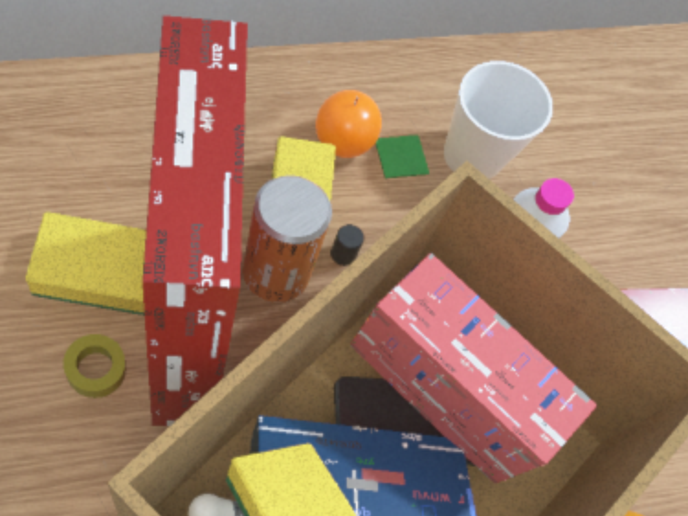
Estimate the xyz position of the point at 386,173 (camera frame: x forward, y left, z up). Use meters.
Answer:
(0.866, -0.042, 0.086)

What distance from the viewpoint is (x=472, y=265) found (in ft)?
2.423

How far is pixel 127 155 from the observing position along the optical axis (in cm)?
81.8

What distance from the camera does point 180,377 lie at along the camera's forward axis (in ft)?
1.911

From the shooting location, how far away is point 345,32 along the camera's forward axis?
116.0 cm

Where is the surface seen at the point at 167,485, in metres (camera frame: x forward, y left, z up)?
(0.616, 0.141, -0.181)

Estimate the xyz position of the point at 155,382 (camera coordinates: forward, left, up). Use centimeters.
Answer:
(59.2, 14.3, -9.4)

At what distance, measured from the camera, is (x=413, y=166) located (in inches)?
34.53

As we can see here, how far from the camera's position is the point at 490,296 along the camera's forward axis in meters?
0.748

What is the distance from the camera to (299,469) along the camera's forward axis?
0.561 meters

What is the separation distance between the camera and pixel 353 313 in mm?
720

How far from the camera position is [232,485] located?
553mm

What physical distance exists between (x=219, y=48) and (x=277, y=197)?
0.174 meters
